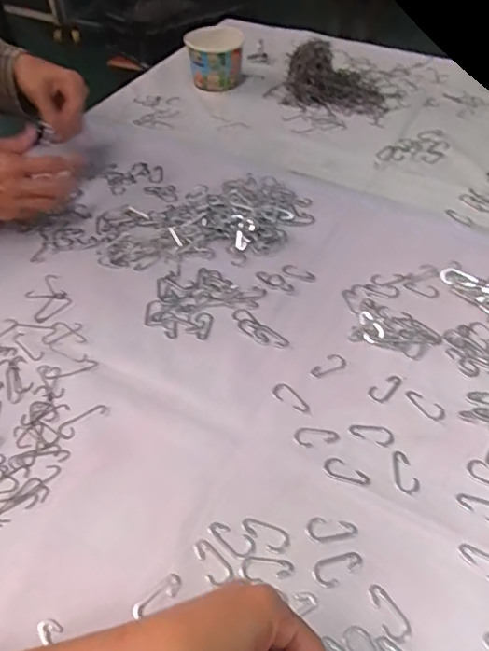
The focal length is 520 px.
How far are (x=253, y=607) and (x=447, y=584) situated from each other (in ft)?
0.571

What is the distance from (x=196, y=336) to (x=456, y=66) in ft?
2.388

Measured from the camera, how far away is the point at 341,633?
1.141 ft

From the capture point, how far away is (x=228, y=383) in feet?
1.567

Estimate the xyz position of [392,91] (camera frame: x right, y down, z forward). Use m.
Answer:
(0.239, -0.377, 0.844)

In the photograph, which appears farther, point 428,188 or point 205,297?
point 428,188

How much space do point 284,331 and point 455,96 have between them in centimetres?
57.0

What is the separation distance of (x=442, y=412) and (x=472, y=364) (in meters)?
0.065

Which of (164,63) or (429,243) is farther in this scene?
(164,63)

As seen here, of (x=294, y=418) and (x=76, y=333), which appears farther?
(x=76, y=333)

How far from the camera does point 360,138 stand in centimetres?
75.8

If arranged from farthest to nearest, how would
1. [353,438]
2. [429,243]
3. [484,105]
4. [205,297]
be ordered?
[484,105], [429,243], [205,297], [353,438]

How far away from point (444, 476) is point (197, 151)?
0.517 meters

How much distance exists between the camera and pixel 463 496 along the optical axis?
40.8 centimetres

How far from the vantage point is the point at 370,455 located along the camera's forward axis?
0.432 metres

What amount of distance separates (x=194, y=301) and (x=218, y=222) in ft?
0.372

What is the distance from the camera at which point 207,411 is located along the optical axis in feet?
1.507

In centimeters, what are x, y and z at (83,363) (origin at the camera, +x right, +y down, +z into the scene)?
(-15.3, 3.6, 49.5)

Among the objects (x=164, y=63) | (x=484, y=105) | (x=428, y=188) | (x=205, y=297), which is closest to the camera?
(x=205, y=297)

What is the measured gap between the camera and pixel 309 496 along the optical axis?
1.345 feet

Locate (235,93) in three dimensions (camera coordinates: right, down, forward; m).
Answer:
(-0.014, -0.375, 0.846)

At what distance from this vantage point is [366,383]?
0.477m

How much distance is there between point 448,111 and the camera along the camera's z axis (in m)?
0.801
